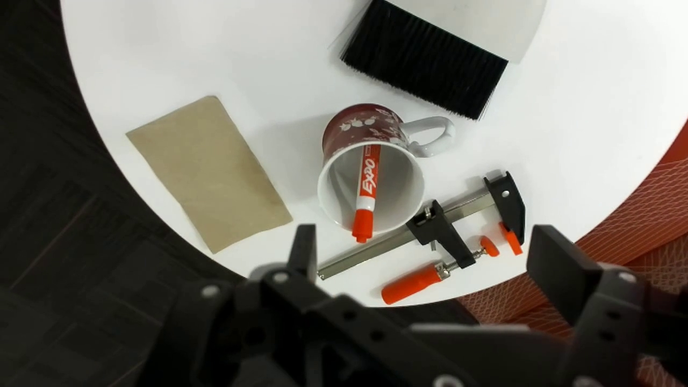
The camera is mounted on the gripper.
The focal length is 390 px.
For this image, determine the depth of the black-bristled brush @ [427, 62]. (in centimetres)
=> 34.9 centimetres
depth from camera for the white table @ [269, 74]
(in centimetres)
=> 36.7 centimetres
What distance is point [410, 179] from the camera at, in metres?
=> 0.368 metres
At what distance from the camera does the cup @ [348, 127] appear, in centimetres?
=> 35.0 centimetres
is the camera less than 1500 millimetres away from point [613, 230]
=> Yes
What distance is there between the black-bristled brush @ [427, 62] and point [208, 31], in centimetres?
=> 19.4 centimetres
